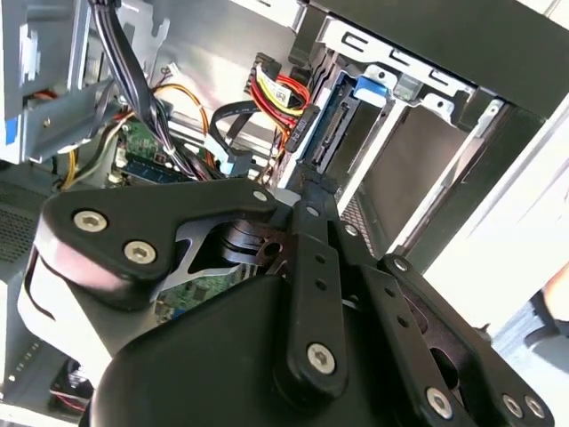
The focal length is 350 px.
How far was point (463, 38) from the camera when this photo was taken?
0.156 meters

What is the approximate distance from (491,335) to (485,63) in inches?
18.14

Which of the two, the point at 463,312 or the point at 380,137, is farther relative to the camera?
the point at 463,312

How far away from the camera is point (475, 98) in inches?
6.82

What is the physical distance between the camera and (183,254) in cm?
9.7

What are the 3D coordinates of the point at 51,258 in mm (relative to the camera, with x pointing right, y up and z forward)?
(-45, -9, 68)

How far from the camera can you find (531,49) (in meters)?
0.157

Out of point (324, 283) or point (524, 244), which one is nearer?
point (324, 283)

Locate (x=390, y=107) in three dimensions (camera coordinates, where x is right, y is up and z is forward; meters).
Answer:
(0.059, 0.057, 0.193)

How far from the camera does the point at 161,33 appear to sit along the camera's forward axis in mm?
259

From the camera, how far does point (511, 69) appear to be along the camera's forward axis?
0.161 metres

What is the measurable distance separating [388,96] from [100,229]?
16.3cm

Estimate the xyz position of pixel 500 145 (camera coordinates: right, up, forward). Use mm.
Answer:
(112, 34, 179)

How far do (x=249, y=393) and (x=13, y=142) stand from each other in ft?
0.700

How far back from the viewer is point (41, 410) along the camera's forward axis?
306mm

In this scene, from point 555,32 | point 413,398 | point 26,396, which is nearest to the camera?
point 413,398

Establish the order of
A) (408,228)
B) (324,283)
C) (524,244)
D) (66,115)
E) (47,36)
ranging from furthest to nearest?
(524,244), (47,36), (66,115), (408,228), (324,283)

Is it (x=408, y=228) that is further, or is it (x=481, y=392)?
(x=408, y=228)

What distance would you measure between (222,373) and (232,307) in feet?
0.052

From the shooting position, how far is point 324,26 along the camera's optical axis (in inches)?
6.28

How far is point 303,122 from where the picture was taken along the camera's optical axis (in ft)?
0.539

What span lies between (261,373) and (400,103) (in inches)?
6.56

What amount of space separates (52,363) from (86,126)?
0.809 ft
